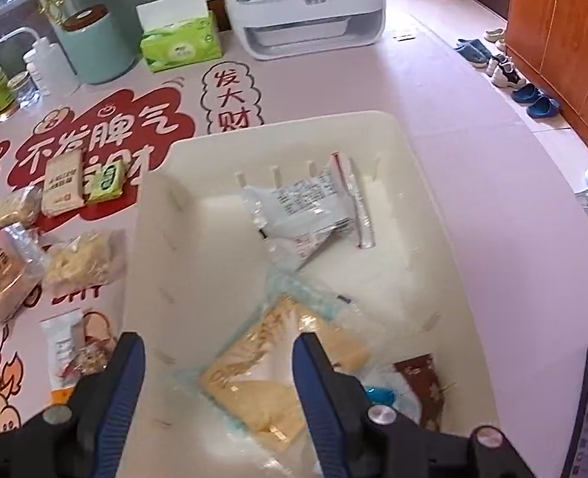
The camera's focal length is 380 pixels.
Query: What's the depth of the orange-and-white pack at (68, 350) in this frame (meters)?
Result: The orange-and-white pack at (68, 350) has a depth from the camera of 0.30 m.
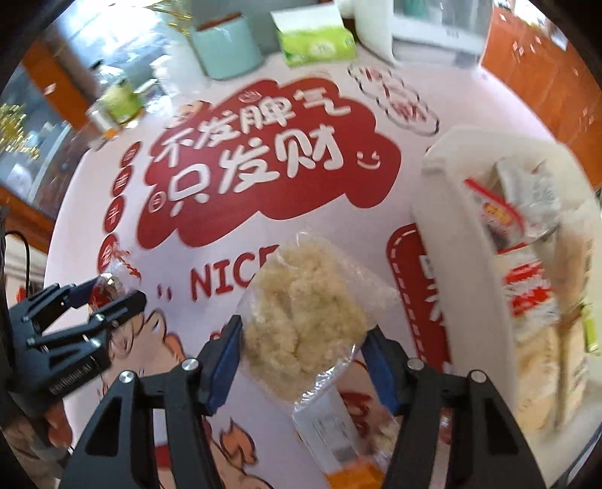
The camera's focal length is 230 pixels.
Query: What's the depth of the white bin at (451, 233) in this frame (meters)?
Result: The white bin at (451, 233) has a depth from the camera of 0.12 m.
